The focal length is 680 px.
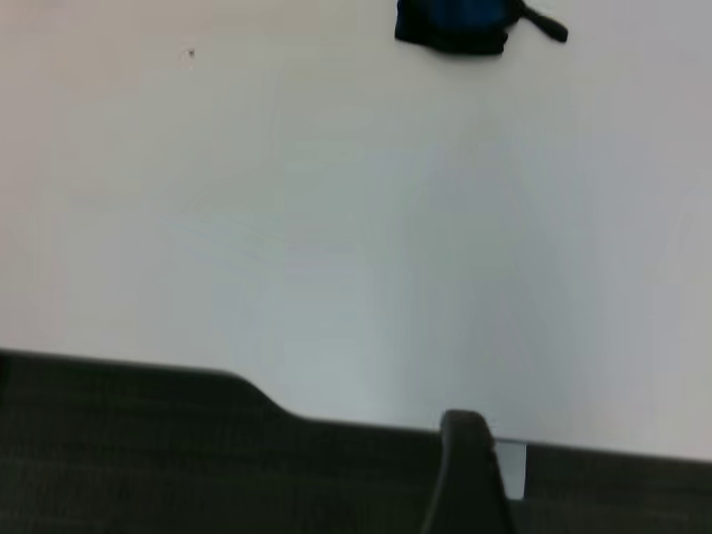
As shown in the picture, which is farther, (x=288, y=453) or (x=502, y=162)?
(x=288, y=453)

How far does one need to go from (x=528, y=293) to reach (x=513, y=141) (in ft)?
0.38

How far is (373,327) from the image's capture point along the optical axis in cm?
45.5

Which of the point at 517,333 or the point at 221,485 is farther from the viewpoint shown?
the point at 221,485

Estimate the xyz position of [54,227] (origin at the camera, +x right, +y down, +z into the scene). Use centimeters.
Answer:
(-21.5, -2.8, 48.7)

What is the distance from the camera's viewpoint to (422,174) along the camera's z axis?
493 millimetres

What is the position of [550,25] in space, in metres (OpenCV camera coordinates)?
(0.149, -0.186, 0.531)

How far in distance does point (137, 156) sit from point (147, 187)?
0.03 metres

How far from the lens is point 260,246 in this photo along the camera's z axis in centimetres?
47.8

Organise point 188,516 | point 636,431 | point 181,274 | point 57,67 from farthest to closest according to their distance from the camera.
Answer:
point 188,516 → point 57,67 → point 181,274 → point 636,431

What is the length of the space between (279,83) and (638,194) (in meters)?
0.27

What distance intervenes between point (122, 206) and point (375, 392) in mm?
225

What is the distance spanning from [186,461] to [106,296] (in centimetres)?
84.4

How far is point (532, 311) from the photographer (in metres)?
0.46

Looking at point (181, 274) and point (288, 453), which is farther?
point (288, 453)

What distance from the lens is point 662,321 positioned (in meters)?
0.45

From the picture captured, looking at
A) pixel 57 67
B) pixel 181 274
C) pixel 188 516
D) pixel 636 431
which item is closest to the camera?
pixel 636 431

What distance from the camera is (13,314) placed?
0.47 meters

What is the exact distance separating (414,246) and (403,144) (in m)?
0.08

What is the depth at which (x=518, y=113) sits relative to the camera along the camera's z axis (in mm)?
507

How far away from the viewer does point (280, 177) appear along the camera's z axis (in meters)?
0.50

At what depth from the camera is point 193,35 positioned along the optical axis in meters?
0.54

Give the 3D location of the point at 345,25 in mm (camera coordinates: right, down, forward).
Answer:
(-8, -190, 539)
